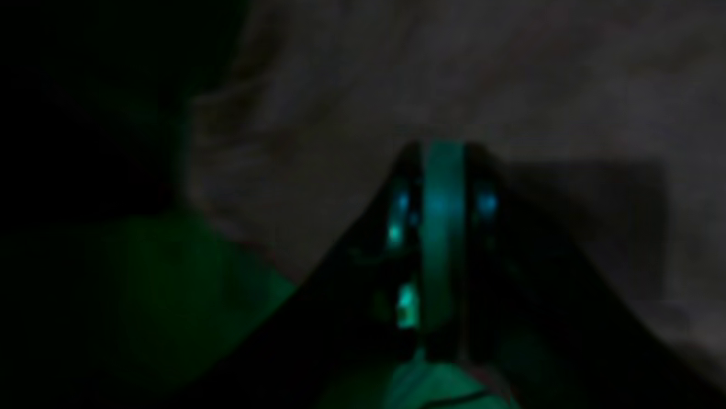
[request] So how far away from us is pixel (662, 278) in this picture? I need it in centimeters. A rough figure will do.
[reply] 13 centimeters.
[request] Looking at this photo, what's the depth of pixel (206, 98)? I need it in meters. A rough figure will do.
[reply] 0.21 meters.
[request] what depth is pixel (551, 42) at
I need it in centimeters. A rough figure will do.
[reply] 14 centimeters.
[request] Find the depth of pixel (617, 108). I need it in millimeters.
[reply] 129 millimeters.
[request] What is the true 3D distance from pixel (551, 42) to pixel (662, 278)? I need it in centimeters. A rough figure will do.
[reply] 7 centimeters.
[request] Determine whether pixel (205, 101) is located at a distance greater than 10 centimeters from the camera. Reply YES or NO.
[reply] YES.
